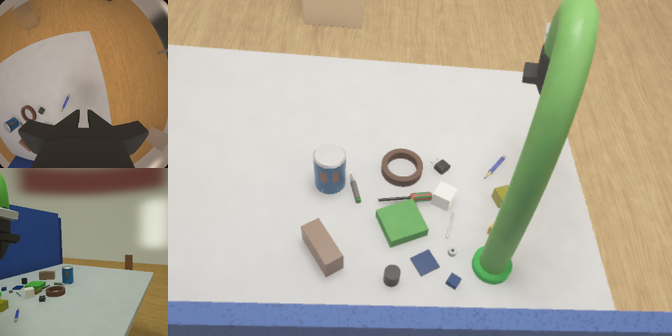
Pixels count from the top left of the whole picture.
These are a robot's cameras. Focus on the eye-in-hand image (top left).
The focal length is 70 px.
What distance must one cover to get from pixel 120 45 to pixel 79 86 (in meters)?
1.239

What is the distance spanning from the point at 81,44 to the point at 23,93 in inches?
17.60

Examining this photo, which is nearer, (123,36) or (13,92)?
(13,92)

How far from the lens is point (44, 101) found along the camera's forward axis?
1.091 ft

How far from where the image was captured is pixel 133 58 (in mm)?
1121

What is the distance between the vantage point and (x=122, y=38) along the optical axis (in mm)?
1094

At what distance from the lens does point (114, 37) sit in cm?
106.6

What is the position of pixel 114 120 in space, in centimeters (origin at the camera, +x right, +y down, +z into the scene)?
(51.5, 62.5, 104.7)

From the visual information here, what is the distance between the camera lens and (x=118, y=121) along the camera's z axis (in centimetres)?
106.0

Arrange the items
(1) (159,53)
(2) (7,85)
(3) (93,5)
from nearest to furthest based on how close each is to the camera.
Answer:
1. (2) (7,85)
2. (3) (93,5)
3. (1) (159,53)

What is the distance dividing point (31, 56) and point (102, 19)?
1.553m

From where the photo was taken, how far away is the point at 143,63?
117.1 cm

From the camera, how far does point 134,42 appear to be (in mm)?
1142

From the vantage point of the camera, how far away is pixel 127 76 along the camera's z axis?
3.566ft

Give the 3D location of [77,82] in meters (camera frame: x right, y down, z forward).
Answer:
(-0.031, -0.006, 0.359)

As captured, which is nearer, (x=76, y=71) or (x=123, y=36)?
(x=76, y=71)

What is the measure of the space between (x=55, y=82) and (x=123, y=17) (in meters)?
2.329
